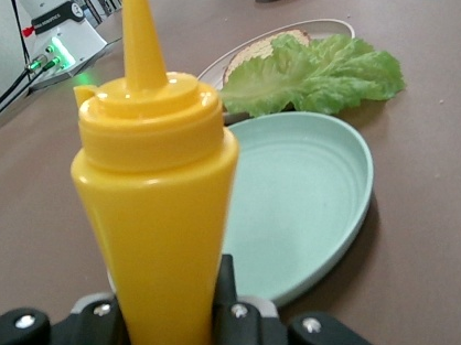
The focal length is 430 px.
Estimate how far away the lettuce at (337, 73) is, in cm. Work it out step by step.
Real span ≈ 15.5 cm
Opposite edges: (228, 77), (400, 72)
Apparent span = sqrt((400 - 228)^2 + (77 - 72)^2) = 172 px
Depth = focal length * real span / apparent span = 430 * 15.5 / 172 = 38.8 cm
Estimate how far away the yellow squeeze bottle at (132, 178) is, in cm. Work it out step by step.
Real span ≈ 3.9 cm
Opposite edges: (71, 176), (231, 183)
Apparent span = sqrt((231 - 71)^2 + (183 - 176)^2) = 160 px
Depth = focal length * real span / apparent span = 430 * 3.9 / 160 = 10.5 cm
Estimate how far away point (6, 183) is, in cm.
60.5
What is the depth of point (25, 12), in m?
1.136
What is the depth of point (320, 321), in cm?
10.9
